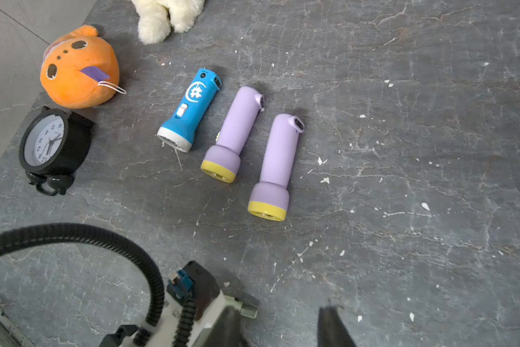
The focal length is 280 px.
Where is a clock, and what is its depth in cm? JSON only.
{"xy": [55, 142], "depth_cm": 45.3}
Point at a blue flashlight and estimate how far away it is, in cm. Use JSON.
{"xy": [177, 130], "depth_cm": 37.7}
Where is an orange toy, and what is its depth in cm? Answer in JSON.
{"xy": [80, 62], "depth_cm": 41.6}
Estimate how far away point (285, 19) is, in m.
0.434
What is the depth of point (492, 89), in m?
0.317
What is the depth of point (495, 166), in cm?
29.4
